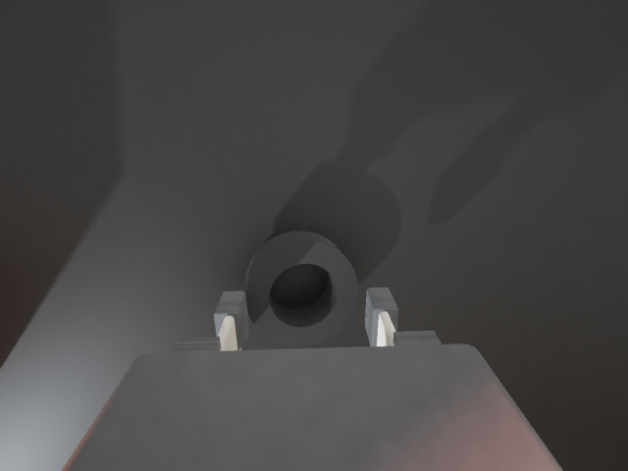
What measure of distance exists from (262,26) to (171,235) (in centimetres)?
10.0

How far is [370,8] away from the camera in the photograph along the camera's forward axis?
15.3 centimetres

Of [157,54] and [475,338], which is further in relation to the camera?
[475,338]

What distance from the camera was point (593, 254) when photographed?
0.213m

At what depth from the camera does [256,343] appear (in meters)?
0.185

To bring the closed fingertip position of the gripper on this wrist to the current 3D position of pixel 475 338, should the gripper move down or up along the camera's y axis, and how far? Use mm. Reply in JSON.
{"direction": "down", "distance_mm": 29}

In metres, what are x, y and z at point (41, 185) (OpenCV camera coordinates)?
(-0.114, -0.021, 0.146)

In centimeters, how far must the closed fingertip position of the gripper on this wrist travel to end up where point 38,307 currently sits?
12.2

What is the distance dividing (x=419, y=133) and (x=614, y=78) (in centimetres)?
11.3

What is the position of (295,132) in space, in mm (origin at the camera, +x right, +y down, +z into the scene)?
(-8, -47, 160)

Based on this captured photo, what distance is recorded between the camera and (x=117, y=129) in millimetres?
146

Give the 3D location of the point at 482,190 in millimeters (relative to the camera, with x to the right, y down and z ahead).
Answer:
(90, -24, 187)

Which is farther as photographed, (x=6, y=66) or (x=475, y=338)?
(x=475, y=338)

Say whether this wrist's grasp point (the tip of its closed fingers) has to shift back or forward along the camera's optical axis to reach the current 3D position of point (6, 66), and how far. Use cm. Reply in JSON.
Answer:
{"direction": "back", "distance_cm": 2.5}

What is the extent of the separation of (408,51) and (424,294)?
0.125m

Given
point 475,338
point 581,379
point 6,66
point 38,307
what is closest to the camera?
point 6,66

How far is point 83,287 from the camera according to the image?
0.160m

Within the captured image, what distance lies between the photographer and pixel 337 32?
15.3 centimetres

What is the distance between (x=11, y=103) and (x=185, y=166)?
0.068 metres

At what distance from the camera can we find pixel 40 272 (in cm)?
15.5

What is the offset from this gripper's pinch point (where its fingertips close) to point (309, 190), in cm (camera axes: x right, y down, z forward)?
(0.1, -5.5, 1.1)

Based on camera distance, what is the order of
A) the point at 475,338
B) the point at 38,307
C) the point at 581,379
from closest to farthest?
the point at 38,307 < the point at 475,338 < the point at 581,379

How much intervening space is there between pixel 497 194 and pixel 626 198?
0.287 feet

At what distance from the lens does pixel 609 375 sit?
0.244 metres

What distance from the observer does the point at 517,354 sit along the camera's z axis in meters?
0.222

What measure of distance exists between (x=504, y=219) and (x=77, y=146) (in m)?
0.213

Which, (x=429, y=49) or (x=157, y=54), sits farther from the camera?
(x=429, y=49)
